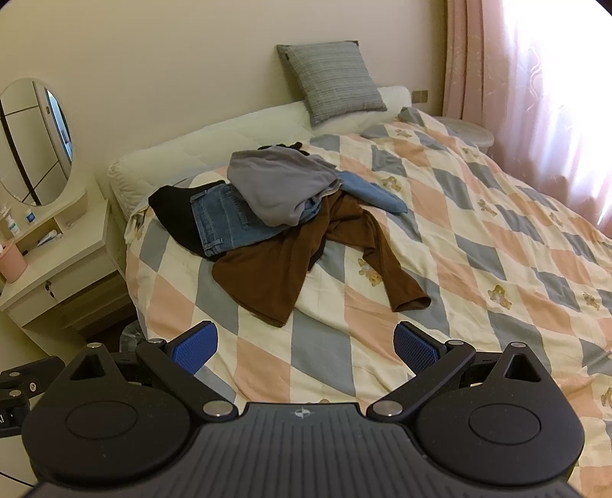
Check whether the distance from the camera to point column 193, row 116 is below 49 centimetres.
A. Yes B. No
B
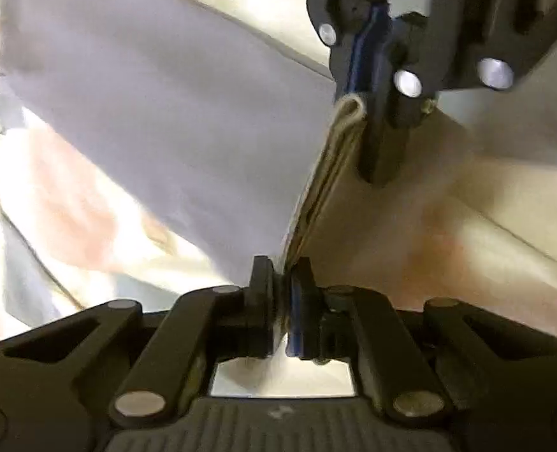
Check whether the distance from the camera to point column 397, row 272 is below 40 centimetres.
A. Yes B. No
A
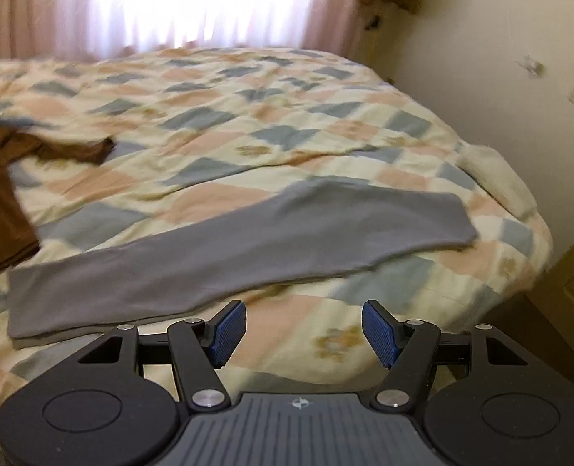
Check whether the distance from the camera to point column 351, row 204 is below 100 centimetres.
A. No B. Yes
B
